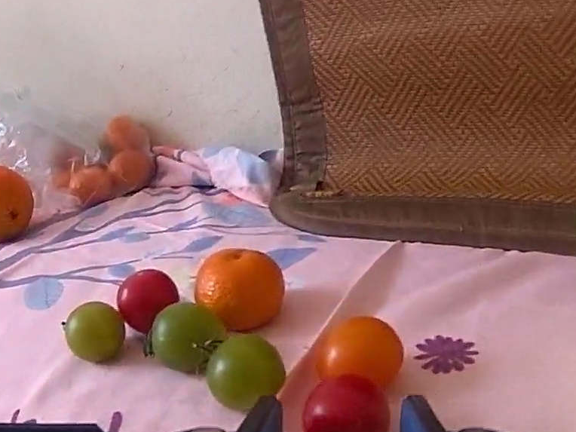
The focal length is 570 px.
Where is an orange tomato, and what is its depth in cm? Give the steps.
Location: (358, 351)
Edge pixels: (323, 343), (403, 358)
Span in pixels = √((403 - 323)² + (358 - 343)²) = 81 px
Physical span ≈ 3.0 cm
Distance = focal length × physical span / span in pixels = 570 × 3.0 / 81 = 21.1 cm
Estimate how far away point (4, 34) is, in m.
0.503
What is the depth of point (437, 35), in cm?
35.5
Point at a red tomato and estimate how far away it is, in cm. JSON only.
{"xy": [346, 418], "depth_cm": 17.1}
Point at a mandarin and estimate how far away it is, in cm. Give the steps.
Location: (239, 289)
Edge pixels: (194, 290), (285, 290)
Span in pixels = 285 - 194 = 91 px
Physical span ≈ 4.1 cm
Distance = focal length × physical span / span in pixels = 570 × 4.1 / 91 = 25.7 cm
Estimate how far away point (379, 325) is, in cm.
20.3
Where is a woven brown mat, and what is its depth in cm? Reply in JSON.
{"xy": [524, 18], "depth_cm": 32.5}
